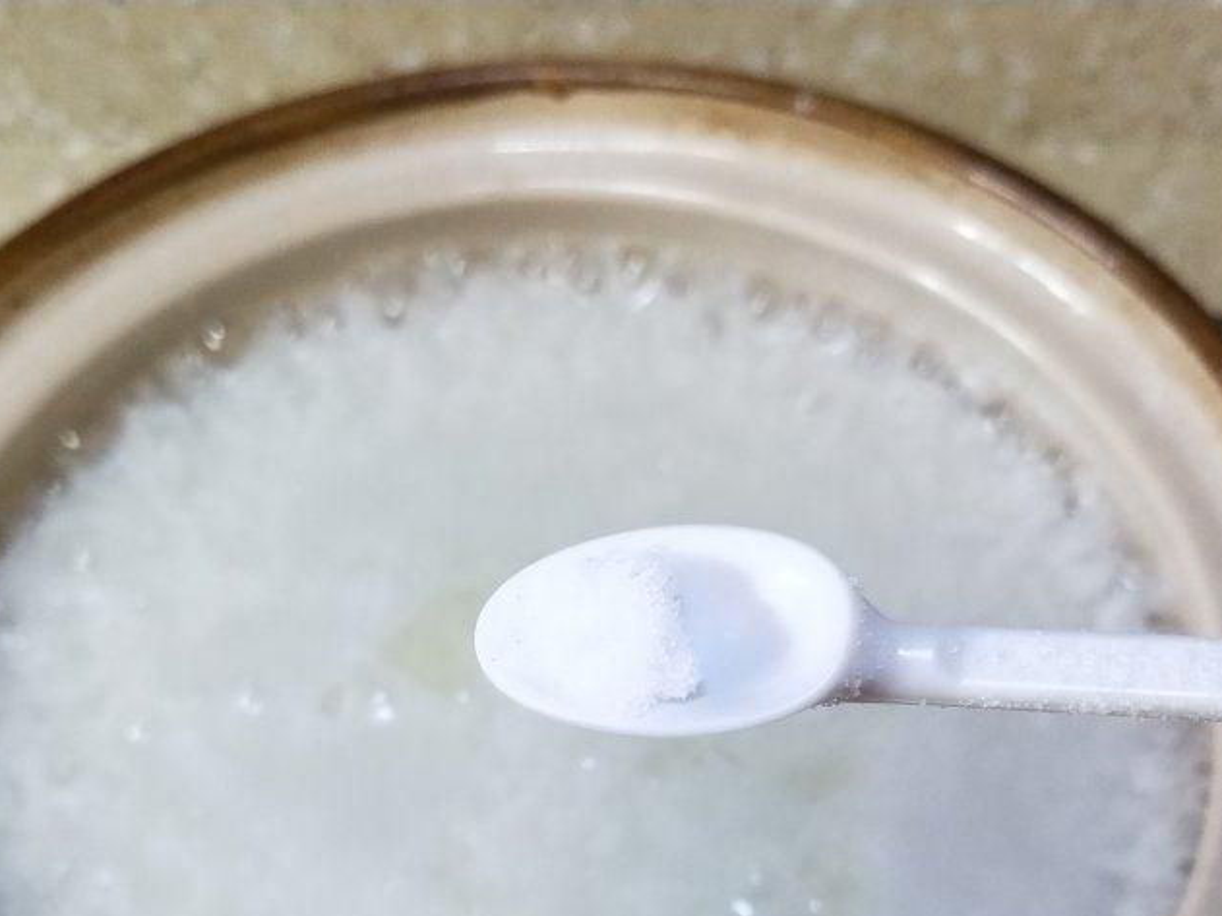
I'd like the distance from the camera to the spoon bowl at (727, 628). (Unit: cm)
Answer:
22.0 cm
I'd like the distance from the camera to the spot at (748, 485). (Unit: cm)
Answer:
27.0 cm
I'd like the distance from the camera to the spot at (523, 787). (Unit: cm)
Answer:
25.5 cm
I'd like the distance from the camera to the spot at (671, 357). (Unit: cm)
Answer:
27.8 cm
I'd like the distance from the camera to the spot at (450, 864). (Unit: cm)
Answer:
25.0 cm
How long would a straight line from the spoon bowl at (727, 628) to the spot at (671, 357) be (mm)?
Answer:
67 mm
